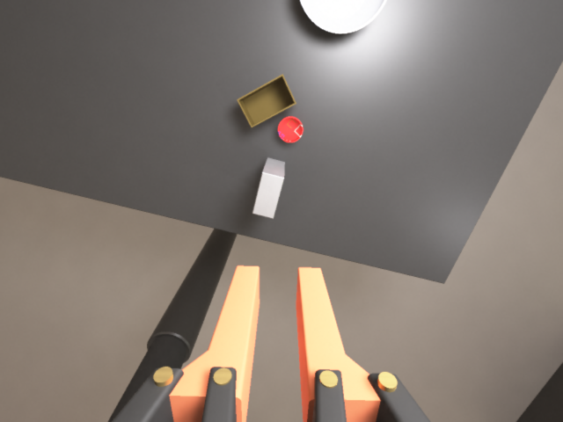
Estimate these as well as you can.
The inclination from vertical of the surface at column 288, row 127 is 90°.
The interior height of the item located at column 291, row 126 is 12 mm.
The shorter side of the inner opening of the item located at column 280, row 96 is 38 mm.
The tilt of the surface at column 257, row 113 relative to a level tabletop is 0°.
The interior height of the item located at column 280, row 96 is 38 mm.
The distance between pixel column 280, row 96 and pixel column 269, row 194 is 163 mm.
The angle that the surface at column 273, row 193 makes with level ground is 0°.
